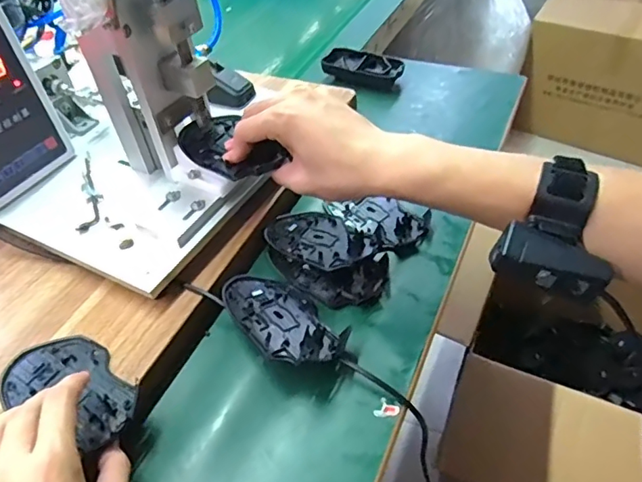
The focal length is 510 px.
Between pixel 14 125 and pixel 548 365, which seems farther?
pixel 548 365

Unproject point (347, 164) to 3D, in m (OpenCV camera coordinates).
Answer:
(0.019, -0.056, 0.376)

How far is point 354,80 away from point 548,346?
0.729m

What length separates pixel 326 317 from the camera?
0.439 meters

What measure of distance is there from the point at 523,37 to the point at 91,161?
1.409 meters

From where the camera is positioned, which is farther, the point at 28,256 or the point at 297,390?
the point at 28,256

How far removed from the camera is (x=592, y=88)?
5.331 ft

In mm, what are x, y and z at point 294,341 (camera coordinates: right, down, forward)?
(-21, 79, 400)

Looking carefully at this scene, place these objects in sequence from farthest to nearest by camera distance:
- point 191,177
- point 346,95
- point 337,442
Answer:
point 346,95 → point 191,177 → point 337,442

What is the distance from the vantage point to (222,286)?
44.1 centimetres

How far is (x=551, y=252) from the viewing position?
327 millimetres

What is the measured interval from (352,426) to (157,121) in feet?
0.999

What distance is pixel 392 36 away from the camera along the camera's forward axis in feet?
2.886

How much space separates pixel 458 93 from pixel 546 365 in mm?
676

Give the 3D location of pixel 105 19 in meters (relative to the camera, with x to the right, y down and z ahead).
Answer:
(-0.161, -0.165, 0.381)

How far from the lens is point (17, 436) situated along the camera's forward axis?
298 mm

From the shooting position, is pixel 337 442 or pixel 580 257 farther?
pixel 337 442

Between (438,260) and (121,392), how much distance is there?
0.291 m

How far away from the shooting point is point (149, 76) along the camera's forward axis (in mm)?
432

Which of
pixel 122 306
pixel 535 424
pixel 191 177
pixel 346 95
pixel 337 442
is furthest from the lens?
pixel 535 424

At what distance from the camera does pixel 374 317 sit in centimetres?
44.7

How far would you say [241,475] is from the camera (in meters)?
0.357

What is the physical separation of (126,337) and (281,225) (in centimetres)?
17.7
